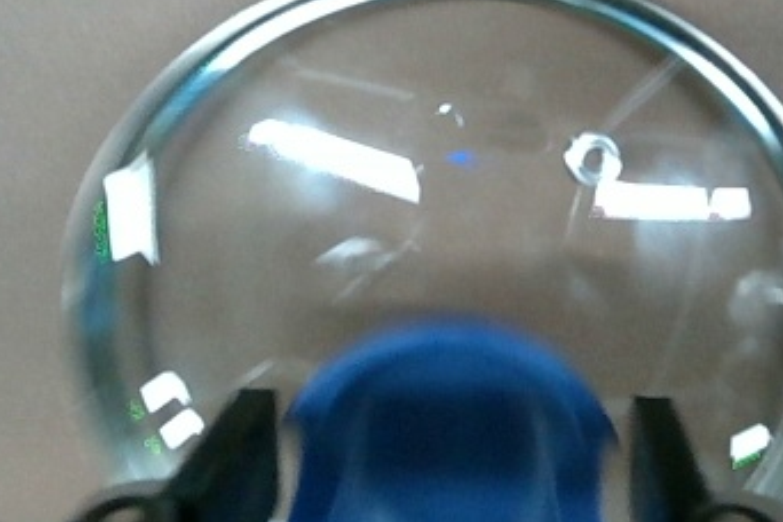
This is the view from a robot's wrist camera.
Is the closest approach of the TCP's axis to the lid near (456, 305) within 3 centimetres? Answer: yes
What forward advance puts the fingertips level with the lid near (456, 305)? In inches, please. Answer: 2 inches
